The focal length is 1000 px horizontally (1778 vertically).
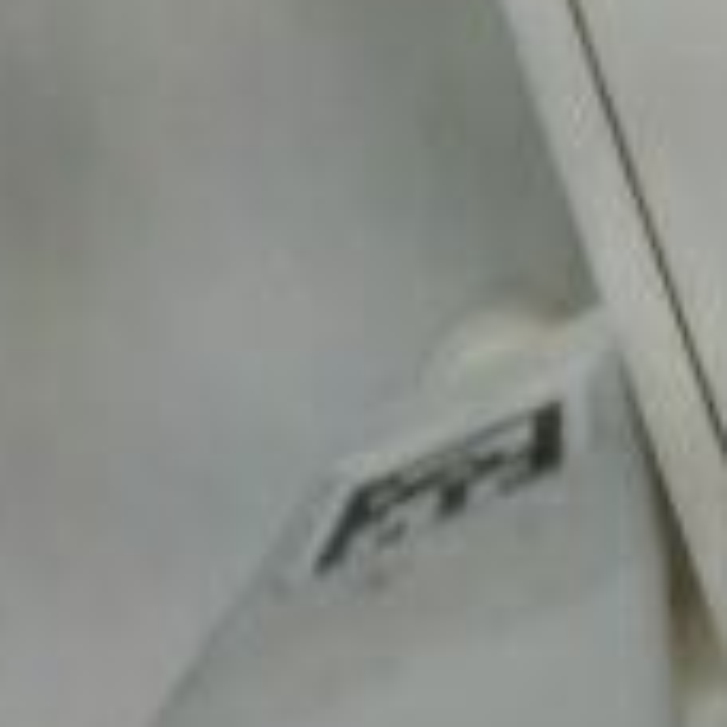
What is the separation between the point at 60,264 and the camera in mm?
155

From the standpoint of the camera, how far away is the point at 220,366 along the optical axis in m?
0.15

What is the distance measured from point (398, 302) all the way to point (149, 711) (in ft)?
0.17

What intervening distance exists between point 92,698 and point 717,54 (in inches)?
4.23

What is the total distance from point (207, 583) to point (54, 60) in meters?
0.05

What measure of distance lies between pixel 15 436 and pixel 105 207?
0.03 m

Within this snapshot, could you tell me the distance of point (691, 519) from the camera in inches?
4.44

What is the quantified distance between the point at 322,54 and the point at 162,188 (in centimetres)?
2.6

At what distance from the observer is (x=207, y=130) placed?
0.15 m

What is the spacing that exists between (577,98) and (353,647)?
64 mm

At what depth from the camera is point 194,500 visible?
0.508ft

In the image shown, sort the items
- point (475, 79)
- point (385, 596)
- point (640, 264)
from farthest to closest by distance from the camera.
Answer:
1. point (475, 79)
2. point (640, 264)
3. point (385, 596)

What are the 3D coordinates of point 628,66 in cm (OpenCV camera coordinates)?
(3.0, -1.9, 11.2)

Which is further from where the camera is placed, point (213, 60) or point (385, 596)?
point (213, 60)

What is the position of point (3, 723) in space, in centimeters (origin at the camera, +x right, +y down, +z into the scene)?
(-5.6, 3.2, 16.4)

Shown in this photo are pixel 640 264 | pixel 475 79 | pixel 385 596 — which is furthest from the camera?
pixel 475 79

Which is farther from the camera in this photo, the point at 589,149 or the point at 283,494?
the point at 283,494

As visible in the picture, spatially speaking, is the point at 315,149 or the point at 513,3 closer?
the point at 513,3

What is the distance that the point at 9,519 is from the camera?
16.0 centimetres

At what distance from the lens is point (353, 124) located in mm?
145

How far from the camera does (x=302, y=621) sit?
0.225 ft

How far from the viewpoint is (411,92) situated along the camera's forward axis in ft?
0.47

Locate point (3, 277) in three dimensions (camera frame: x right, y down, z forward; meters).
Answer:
(-0.053, -0.007, 0.157)
